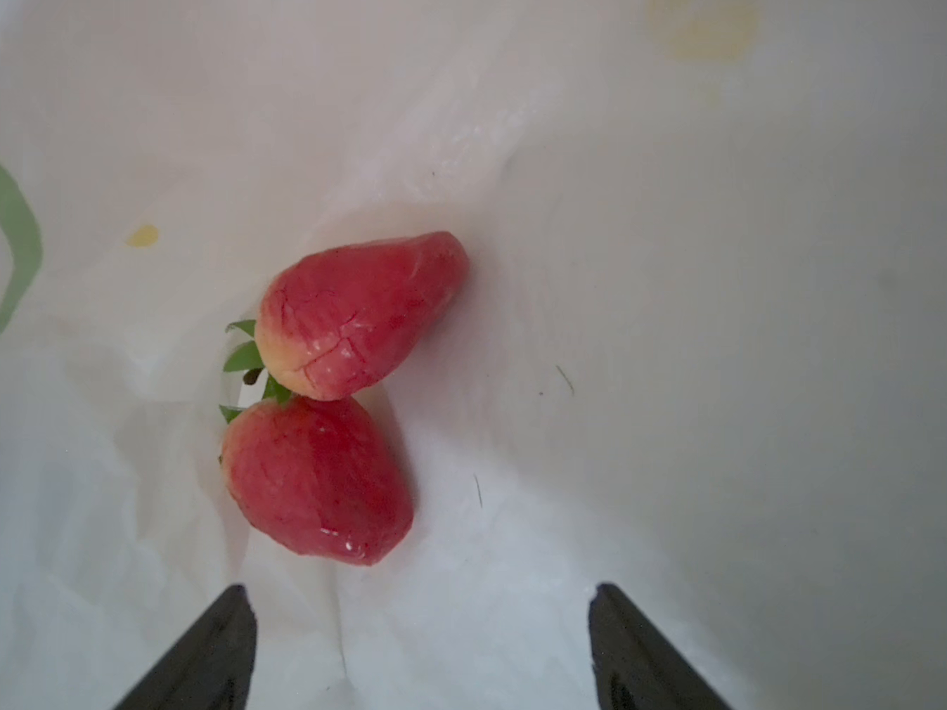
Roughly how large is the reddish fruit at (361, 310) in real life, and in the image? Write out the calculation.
Actual size ~ 6.9 cm
Endpoints: (262, 356), (468, 261)
Apparent size = sqrt((468 - 262)**2 + (356 - 261)**2) = 227 px
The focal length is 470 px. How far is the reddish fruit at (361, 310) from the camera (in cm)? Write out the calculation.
Distance = focal length * actual size / apparent size = 470 * 6.9 / 227 = 14.3 cm
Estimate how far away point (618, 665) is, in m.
0.080
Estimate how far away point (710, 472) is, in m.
0.107
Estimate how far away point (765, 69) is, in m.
0.106
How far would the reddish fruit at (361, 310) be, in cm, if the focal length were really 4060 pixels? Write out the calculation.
Distance = focal length * actual size / apparent size = 4060 * 6.9 / 227 = 123.4 cm
